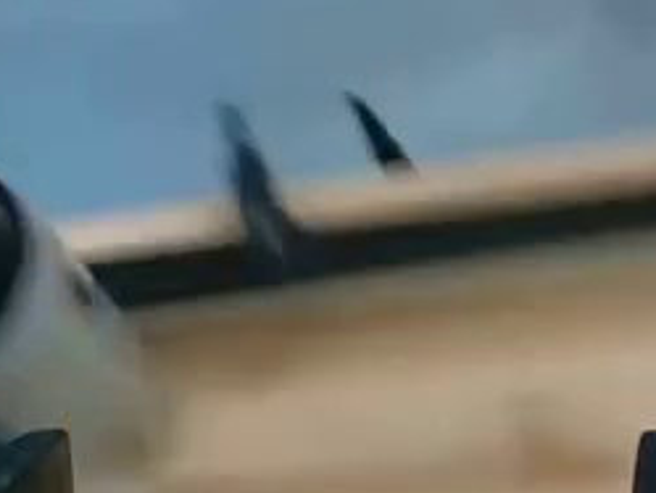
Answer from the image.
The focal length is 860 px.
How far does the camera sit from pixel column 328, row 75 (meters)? about 1.433 meters
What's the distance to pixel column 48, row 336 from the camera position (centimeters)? about 20.8 centimeters
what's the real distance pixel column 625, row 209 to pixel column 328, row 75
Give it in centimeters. about 112.7 centimeters
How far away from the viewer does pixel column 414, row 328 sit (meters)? about 0.340 meters
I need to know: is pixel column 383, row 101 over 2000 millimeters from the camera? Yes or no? no
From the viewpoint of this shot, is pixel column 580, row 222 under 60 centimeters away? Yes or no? yes
